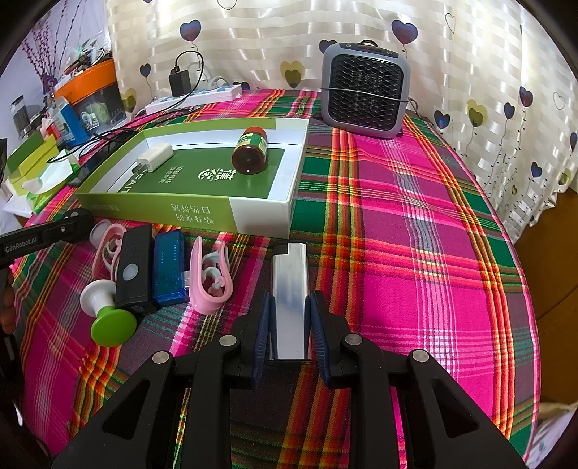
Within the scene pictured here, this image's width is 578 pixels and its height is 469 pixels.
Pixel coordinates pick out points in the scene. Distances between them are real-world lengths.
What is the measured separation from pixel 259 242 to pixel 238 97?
43.0 cm

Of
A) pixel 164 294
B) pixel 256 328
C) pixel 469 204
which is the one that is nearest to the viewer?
pixel 256 328

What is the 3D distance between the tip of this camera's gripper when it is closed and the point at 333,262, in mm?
40

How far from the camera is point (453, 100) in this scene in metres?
0.333

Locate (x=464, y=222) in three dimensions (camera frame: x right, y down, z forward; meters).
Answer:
(0.176, -0.020, 0.169)

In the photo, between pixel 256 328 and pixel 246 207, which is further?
pixel 246 207

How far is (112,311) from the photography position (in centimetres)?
9.1

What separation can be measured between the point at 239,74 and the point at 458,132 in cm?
59.5

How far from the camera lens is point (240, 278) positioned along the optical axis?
13.8 cm

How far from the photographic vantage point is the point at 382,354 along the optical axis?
6.8 centimetres

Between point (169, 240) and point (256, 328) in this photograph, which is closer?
point (256, 328)

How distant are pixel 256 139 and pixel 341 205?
0.329ft

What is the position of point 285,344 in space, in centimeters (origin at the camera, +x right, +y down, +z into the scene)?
(-0.1, 5.4, 10.8)

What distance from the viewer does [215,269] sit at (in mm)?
122

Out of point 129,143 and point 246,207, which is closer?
point 246,207

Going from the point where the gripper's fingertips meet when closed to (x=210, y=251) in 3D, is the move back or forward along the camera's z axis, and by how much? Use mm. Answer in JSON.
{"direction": "forward", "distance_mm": 22}

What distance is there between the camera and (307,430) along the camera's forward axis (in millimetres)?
81

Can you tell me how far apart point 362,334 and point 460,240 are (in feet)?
0.432

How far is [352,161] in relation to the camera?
223mm

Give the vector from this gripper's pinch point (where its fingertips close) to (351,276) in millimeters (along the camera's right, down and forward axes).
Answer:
(40, -14, 8)

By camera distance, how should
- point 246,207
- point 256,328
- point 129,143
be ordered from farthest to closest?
point 129,143 > point 246,207 > point 256,328

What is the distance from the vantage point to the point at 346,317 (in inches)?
4.71

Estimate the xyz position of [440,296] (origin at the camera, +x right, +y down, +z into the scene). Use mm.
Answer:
(106, 38, 124)

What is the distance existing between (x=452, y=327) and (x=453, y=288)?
3.1 centimetres

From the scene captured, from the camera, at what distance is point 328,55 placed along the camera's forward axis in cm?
20.5

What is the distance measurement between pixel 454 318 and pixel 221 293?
0.498 feet

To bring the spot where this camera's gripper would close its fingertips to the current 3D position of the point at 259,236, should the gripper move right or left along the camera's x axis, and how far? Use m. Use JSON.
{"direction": "left", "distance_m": 0.021}
